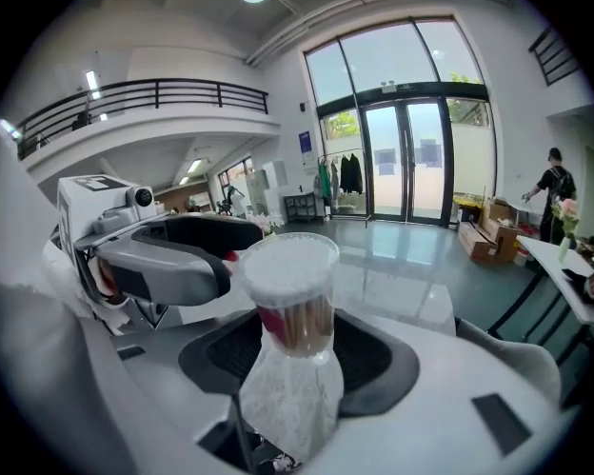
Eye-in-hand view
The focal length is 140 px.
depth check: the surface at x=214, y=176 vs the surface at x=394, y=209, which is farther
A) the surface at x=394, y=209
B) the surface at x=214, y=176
B
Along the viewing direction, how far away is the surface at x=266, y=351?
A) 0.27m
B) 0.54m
A
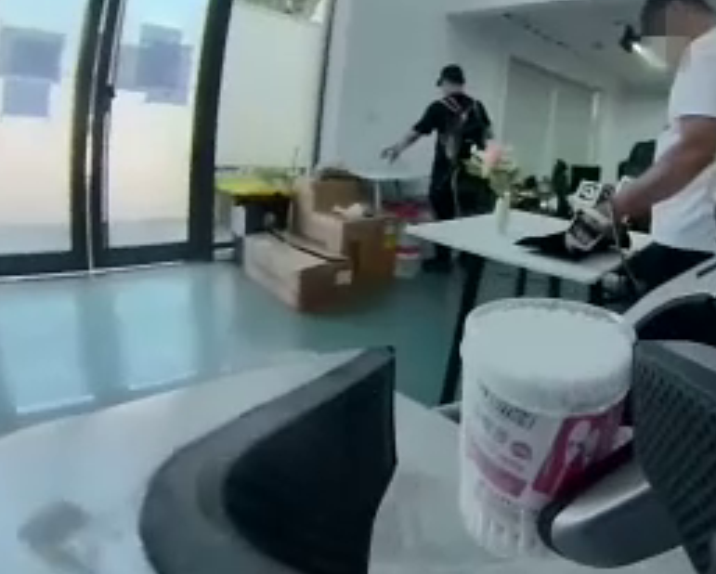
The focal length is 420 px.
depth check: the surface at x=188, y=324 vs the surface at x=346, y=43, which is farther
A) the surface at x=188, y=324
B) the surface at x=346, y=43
B
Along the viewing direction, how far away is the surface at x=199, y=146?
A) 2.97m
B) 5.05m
A
